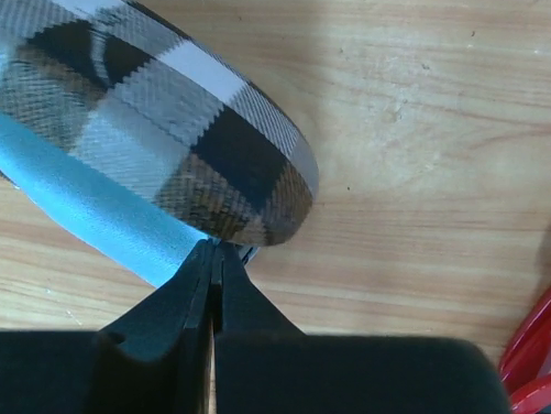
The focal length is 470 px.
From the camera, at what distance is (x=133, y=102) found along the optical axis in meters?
0.09

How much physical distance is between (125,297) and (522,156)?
0.503 ft

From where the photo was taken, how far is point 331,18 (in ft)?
0.47

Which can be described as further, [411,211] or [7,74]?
[411,211]

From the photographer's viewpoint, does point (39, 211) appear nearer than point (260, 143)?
No

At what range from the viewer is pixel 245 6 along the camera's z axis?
0.14 meters

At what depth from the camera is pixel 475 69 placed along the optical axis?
0.15 metres

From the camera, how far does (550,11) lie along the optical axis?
0.14m

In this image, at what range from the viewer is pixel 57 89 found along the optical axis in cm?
7.9

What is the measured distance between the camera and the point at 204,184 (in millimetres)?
92

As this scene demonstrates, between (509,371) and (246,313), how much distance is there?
0.13 m

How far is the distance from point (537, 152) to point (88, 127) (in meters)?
0.14

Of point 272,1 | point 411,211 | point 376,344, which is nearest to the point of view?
point 376,344

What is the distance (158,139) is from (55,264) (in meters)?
0.13

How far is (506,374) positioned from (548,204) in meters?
0.07

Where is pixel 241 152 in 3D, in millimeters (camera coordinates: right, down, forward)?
(-7, -11, 98)

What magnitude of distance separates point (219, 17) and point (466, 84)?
80 millimetres

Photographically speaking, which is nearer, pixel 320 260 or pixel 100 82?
pixel 100 82

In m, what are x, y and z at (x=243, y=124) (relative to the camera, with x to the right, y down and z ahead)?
(-0.007, -0.018, 0.101)

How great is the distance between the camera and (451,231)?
16.9 centimetres

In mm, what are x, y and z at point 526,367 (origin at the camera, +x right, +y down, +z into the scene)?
(89, 57, 178)

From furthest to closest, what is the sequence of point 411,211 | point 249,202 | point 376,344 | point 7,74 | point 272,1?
point 411,211
point 272,1
point 249,202
point 7,74
point 376,344

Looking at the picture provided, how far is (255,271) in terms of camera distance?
180mm
